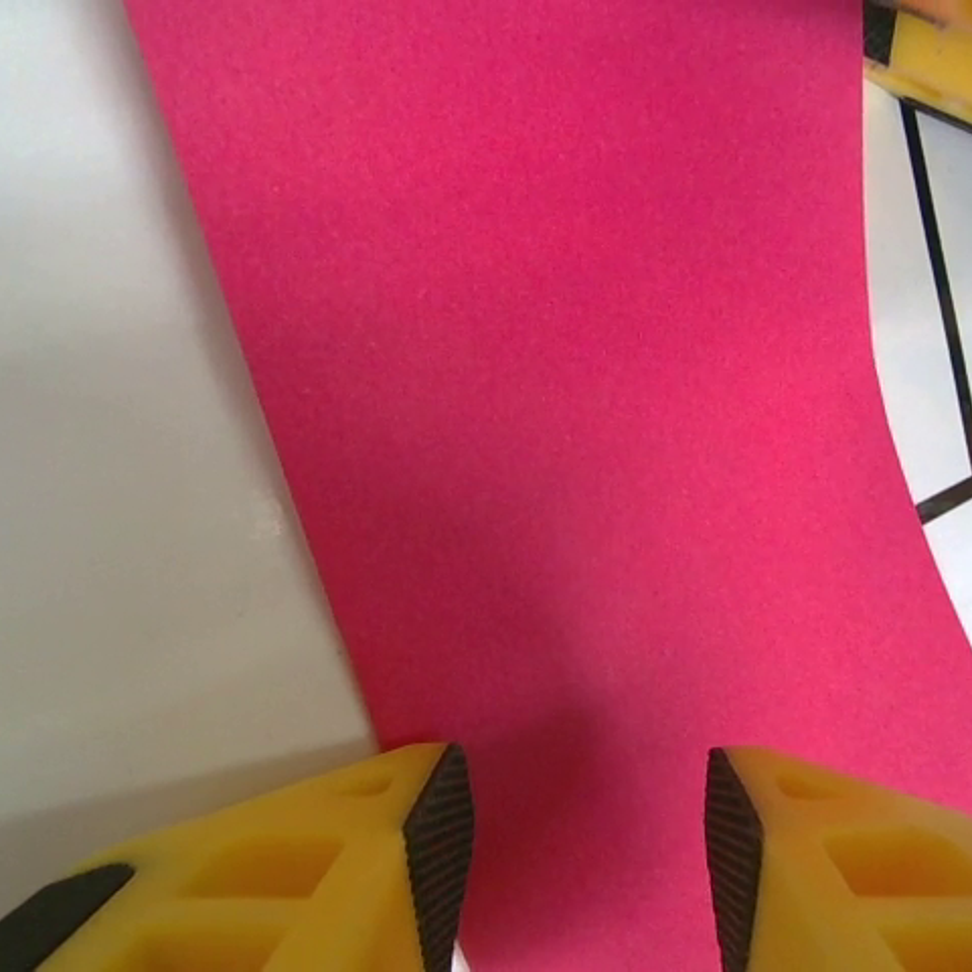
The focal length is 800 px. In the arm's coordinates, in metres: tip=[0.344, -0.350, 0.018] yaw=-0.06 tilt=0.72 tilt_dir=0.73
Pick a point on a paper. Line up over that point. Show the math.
Paper: pixel (539, 252)
Where the gripper would land: (548, 762)
Gap right in the image ~ -0.002 m
Gap up in the image ~ 0.064 m
Image right, in the arm's axes = (cos(yaw), sin(yaw)) = (cos(-0.06), sin(-0.06)) = (0.998, -0.060)
Image up, in the arm's axes = (-sin(yaw), cos(yaw)) = (0.060, 0.998)
Move = gap right * image right + gap up * image up = -0.002 * (0.998, -0.060) + 0.064 * (0.060, 0.998) = (0.002, 0.064) m
Target = tip + move = (0.344, -0.350) + (0.002, 0.064) = (0.346, -0.286) m
Length of the move = sqrt(0.002**2 + 0.064**2) = 0.064 m
Lined up before moving (within 0.02 m)? 0.064 >= 0.02, so no
